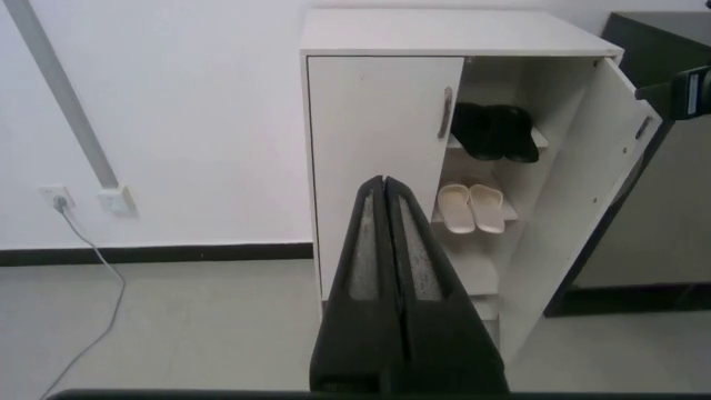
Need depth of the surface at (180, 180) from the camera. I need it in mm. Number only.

896

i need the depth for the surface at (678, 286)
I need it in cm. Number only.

94.5

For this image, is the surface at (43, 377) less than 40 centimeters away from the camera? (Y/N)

N

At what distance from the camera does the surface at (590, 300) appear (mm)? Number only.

936

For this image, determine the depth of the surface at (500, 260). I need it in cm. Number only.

88.8

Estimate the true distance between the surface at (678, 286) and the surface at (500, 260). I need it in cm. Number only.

49.4

